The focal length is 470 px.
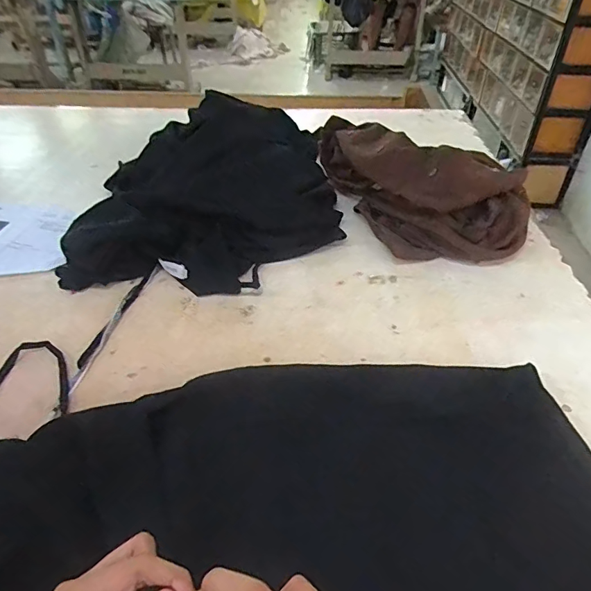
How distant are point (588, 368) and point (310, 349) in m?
0.316

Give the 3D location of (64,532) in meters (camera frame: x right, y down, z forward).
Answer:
(-0.184, 0.189, 0.371)

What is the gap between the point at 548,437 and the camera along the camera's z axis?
437mm

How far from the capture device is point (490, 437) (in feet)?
1.440

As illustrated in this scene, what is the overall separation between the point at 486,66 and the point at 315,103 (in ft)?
5.234

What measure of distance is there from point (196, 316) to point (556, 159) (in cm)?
201.5

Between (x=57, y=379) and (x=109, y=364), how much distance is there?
5.5 cm

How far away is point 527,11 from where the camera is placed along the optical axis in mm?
2088

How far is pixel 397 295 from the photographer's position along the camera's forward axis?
61.8cm

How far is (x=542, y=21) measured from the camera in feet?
6.543

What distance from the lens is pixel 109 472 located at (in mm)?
406

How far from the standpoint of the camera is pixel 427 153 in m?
0.702

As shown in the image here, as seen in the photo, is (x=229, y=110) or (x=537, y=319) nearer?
(x=537, y=319)

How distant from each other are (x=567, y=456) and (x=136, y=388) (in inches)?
17.03

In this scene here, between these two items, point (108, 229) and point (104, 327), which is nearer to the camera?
point (104, 327)

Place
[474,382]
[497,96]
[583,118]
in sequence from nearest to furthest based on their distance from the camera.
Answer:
[474,382], [583,118], [497,96]

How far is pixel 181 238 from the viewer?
682 millimetres

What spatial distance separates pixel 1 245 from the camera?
29.63 inches

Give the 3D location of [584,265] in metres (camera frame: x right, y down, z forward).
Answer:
(1.105, -0.115, 1.780)

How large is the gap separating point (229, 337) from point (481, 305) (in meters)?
0.327

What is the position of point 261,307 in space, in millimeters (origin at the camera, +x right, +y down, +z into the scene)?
(-44, 16, 611)

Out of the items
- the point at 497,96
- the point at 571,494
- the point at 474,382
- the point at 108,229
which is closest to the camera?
the point at 571,494

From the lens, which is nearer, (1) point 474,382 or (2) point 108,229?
(1) point 474,382
